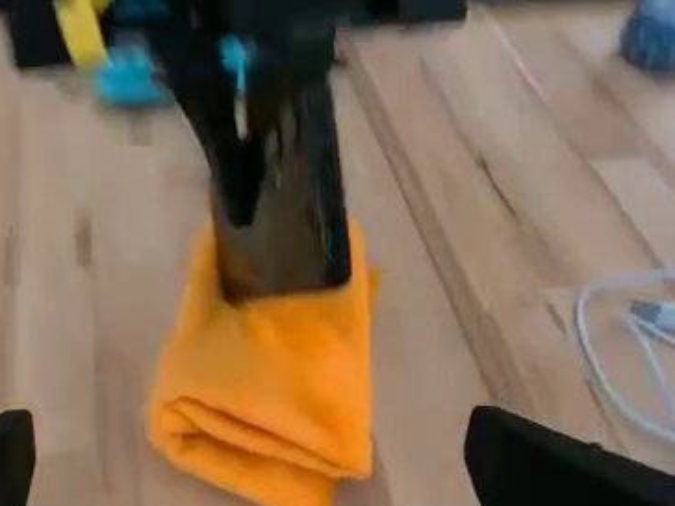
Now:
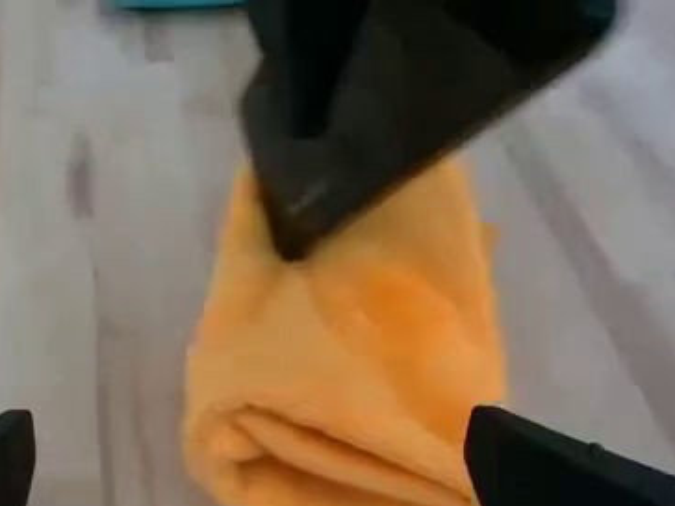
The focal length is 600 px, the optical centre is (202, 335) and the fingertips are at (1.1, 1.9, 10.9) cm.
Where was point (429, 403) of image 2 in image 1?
[315, 395]
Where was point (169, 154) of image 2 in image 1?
[149, 219]
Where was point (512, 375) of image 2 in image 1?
[376, 380]
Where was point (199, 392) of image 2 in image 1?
[163, 388]
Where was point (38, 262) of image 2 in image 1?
[54, 302]
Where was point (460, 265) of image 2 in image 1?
[348, 306]
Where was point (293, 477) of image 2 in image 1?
[216, 445]
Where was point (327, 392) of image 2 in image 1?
[242, 390]
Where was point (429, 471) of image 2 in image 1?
[309, 439]
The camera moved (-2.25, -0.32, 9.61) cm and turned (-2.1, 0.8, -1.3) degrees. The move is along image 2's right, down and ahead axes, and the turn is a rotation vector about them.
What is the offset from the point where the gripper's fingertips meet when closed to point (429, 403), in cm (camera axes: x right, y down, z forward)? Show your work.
Same point in image 1: (315, 395)
Lens distortion: small
Corrected for the turn = (315, 395) rotated by (2.1, -0.8, 1.3) degrees = (305, 375)
Parallax in x = 305 - 429 = -124 px
Pixels from centre = 305 - 202 = 103 px
Depth = (focal length * move right - pixels from centre * move ahead) / parallax = (600 * (-2.25) - 103 * 9.61) / (-124) = (-1350 - 989.83) / (-124) = -2339.83 / (-124) = 18.9 cm
Right of the camera = (x - centre x) * depth / focal length = (429 - 202) * 18.9 / 600 = 7.2 cm
Down from the camera = (y - centre y) * depth / focal length = (403 - 335) * 18.9 / 600 = 2.1 cm
From the fingertips = (right, down, depth) - fingertips = (7.2, 2.1, 18.9) - (1.1, 1.9, 10.9) = (6.1, 0.2, 8.0) cm
Between the fingers? no
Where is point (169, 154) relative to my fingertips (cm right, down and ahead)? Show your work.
Same point in image 1: (149, 219)
Lens distortion: small
Corrected for the turn = (149, 219) rotated by (2.1, -0.8, 1.3) degrees = (143, 195)
Parallax in y = 195 - 154 = 41 px
Pixels from centre = 195 - 335 = -140 px
Depth = (focal length * move down - pixels from centre * move ahead) / parallax = (600 * (-0.32) - (-140) * 9.61) / 41 = (-192 - (-1345.4)) / 41 = 1153.4 / 41 = 28.1 cm
Right of the camera = (x - centre x) * depth / focal length = (169 - 202) * 28.1 / 600 = -1.5 cm
Down from the camera = (y - centre y) * depth / focal length = (154 - 335) * 28.1 / 600 = -8.5 cm
From the fingertips = (right, down, depth) - fingertips = (-1.5, -8.5, 28.1) - (1.1, 1.9, 10.9) = (-2.6, -10.4, 17.2) cm
Between the fingers? no
